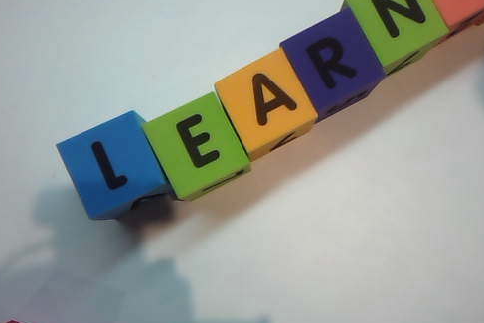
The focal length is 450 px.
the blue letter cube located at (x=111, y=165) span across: 50mm.
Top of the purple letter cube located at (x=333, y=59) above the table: 51mm.
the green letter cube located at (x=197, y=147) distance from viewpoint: 273mm.
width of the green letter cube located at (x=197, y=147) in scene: 47mm.
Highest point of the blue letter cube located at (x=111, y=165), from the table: 53mm.
